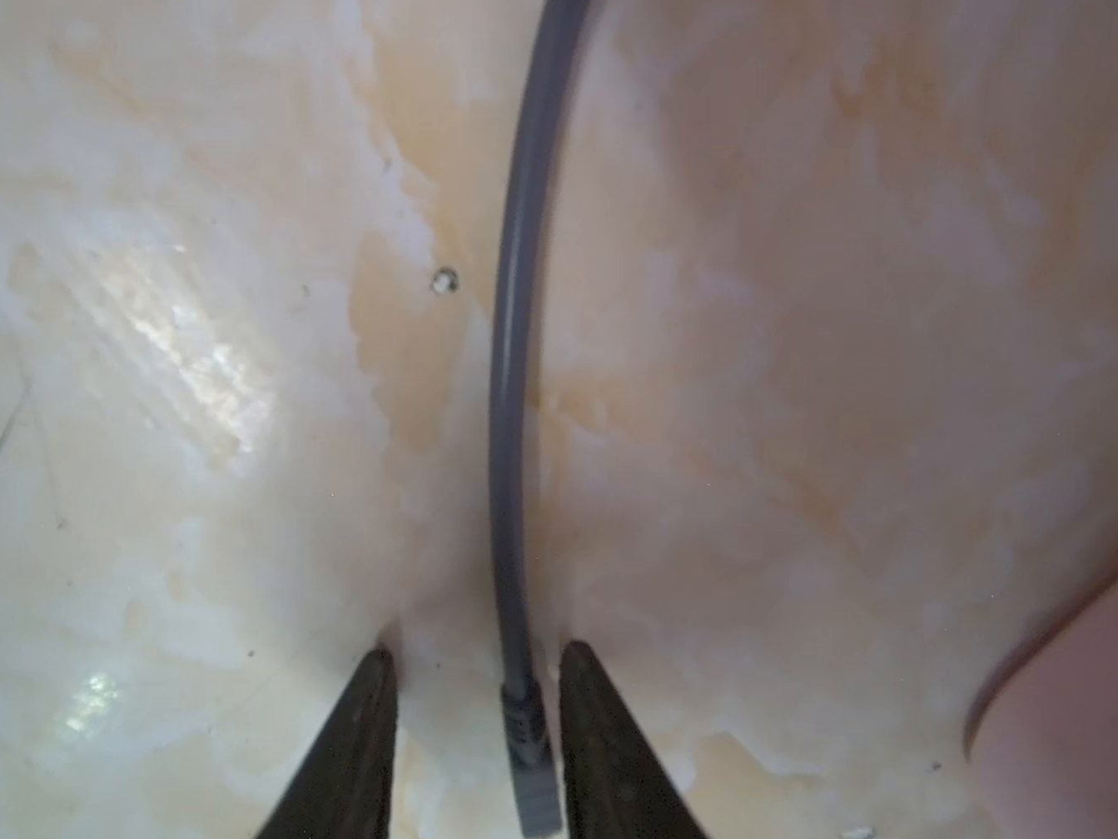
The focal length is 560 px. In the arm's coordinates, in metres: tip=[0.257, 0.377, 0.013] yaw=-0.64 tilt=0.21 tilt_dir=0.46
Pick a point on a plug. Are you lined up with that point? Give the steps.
Plug: at (534, 791)
Where the gripper would land: (480, 675)
Gap right in the image ≈ 0.010 m
Gap up in the image ≈ -0.022 m
Image right, in the arm's axes = (cos(yaw), sin(yaw)) = (cos(-0.64), sin(-0.64)) = (0.802, -0.597)
Image up, in the arm's axes = (-sin(yaw), cos(yaw)) = (0.597, 0.802)
Move = gap right × image right + gap up × image up = 0.010 × (0.802, -0.597) + (-0.022) × (0.597, 0.802) = (-0.005, -0.024) m
New position = tip + move = (0.257, 0.377) + (-0.005, -0.024) = (0.252, 0.353) m
Length of the move = √((-0.005)² + (-0.024)²) = 0.025 m
Lined up (within 0.02 m)? 0.025 ≥ 0.02, so no
